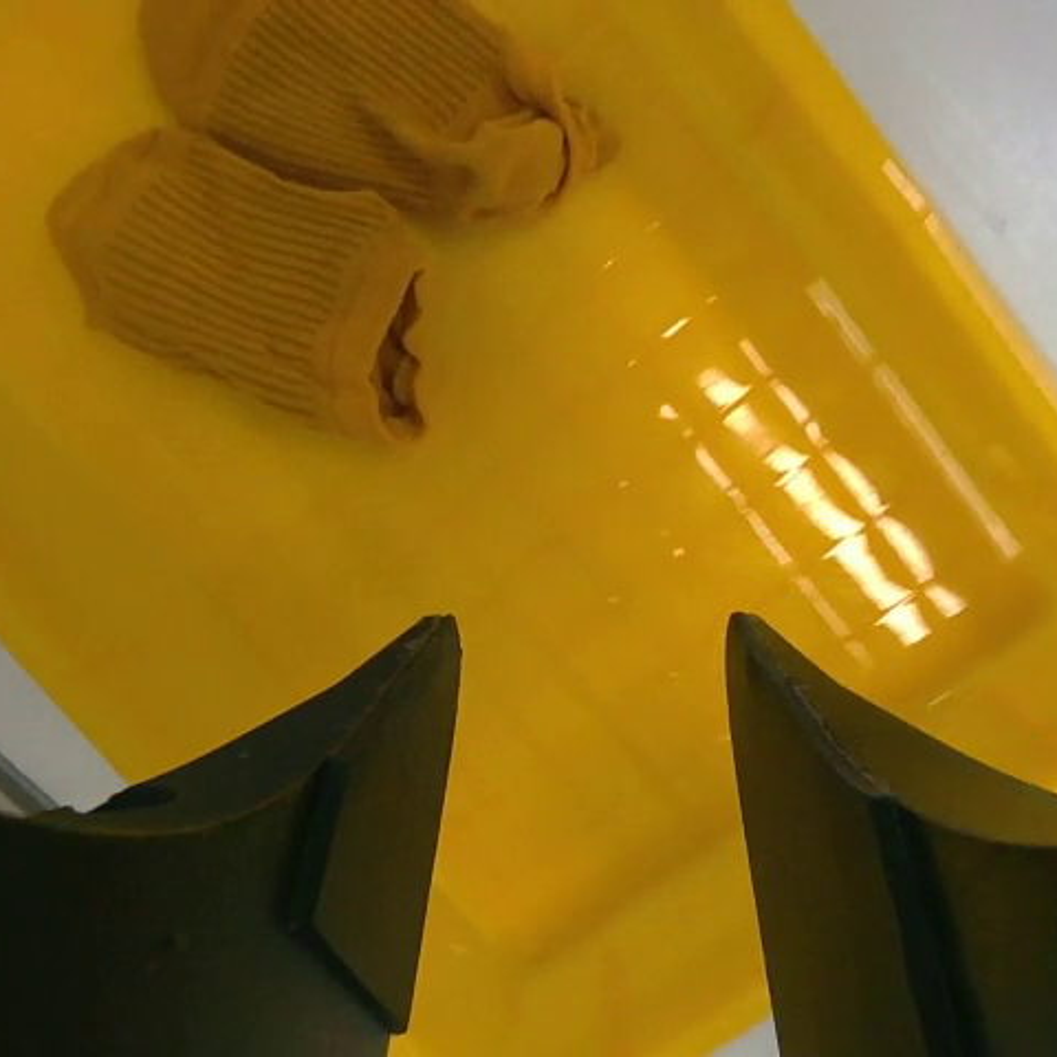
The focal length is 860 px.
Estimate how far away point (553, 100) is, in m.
0.23
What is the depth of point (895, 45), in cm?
24.6
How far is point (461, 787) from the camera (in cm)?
29.3
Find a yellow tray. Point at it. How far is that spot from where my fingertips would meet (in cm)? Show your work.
Where the fingertips would meet: pixel (589, 641), depth ≈ 14.9 cm
Yellow tray: pixel (1016, 397), depth ≈ 20.3 cm
Ahead = object depth - fingertip depth = 20.3 - 14.9 = 5.4 cm
Right of the fingertips ≈ 10.2 cm
Down from the fingertips ≈ -5.1 cm
Straight-line distance = √(ahead² + right² + down²) = √(5.4² + 10.2² + (-5.1)²) = 12.6 cm
